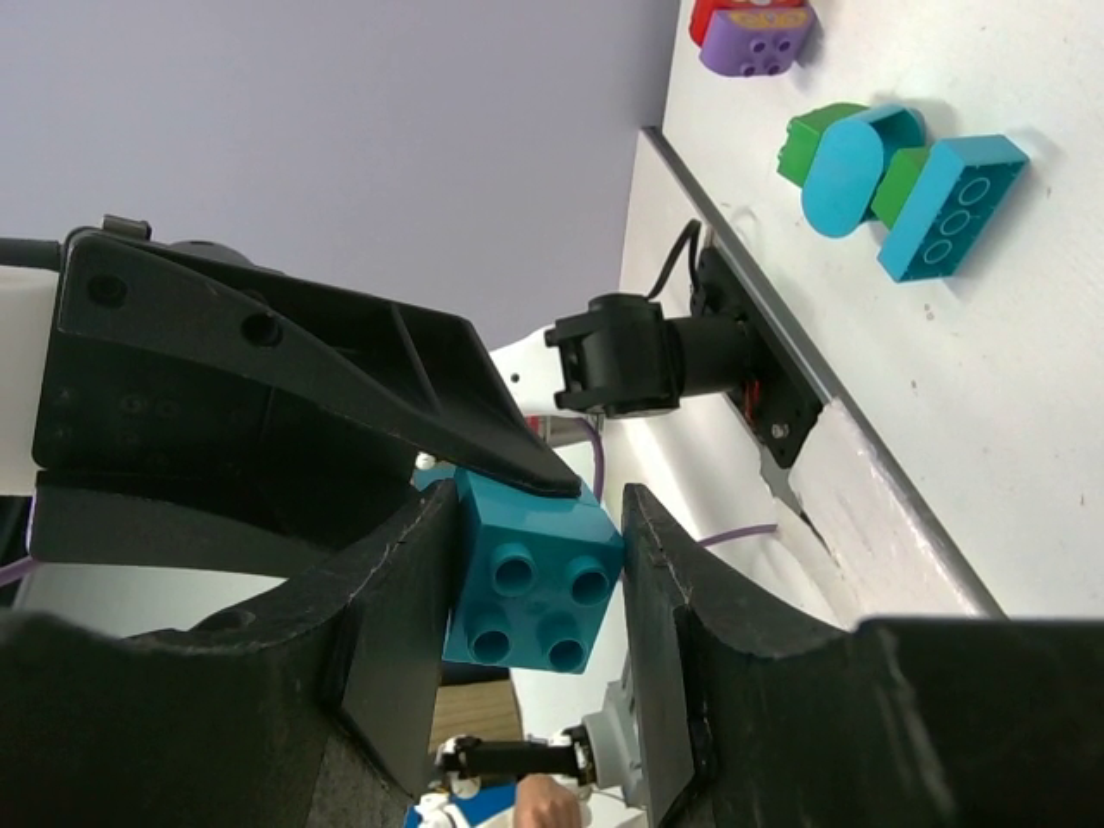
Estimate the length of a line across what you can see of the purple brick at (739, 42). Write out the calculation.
Real size: about 5.9 cm
Opposite edges: (702, 44), (804, 40)
Apparent size = sqrt((804 - 702)^2 + (44 - 40)^2) = 102 px
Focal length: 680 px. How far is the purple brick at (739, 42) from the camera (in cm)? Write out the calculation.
Distance = focal length * real size / apparent size = 680 * 5.9 / 102 = 39.3 cm
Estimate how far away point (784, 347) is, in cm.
47.0
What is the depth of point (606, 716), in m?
1.06
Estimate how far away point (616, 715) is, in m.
1.05
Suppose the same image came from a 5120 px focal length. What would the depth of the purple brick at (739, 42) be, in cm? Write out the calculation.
Distance = focal length * real size / apparent size = 5120 * 5.9 / 102 = 296.2 cm
